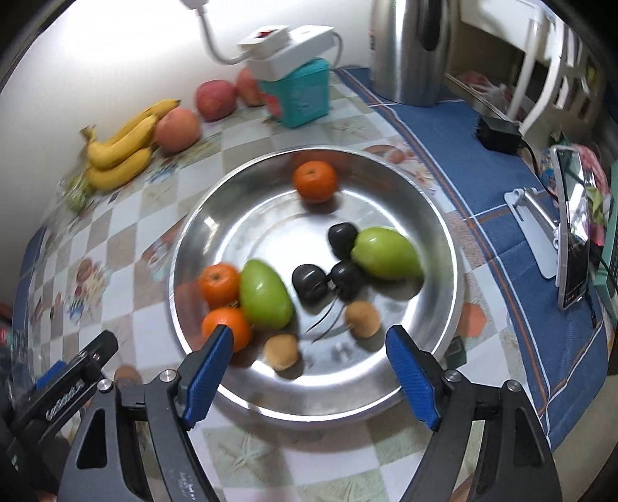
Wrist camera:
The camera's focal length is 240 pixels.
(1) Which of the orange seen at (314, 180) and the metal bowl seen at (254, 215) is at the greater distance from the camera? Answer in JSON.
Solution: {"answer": "metal bowl"}
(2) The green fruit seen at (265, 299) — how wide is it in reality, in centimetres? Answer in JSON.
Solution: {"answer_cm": 3.3}
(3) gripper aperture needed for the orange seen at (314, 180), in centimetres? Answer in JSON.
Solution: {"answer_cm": 4.0}
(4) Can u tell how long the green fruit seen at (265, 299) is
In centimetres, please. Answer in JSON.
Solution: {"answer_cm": 5.4}
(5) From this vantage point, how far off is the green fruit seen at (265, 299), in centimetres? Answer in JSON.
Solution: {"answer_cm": 15.5}
